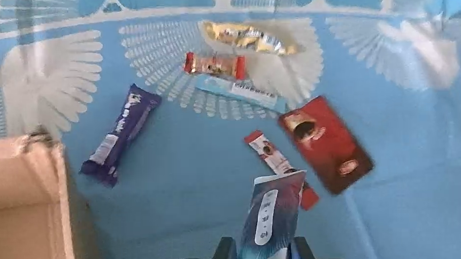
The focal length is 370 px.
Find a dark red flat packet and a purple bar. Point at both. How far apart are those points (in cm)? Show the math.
Dark red flat packet: pixel (324, 142), depth ≈ 43.2 cm
Purple bar: pixel (122, 134), depth ≈ 36.3 cm
Offset in the image plane ≈ 21.9 cm
Depth offset = 43.2 - 36.3 = 6.9 cm
Total distance = √(offset in the image plane² + depth offset²) = √(21.9² + 6.9²) = 23.0 cm
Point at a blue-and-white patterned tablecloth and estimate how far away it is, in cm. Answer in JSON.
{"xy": [423, 148], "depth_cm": 47.2}
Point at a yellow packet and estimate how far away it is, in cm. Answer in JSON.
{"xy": [248, 37], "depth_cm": 45.9}
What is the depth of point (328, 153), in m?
0.427
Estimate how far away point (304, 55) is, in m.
0.490
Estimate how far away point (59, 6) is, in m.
0.357
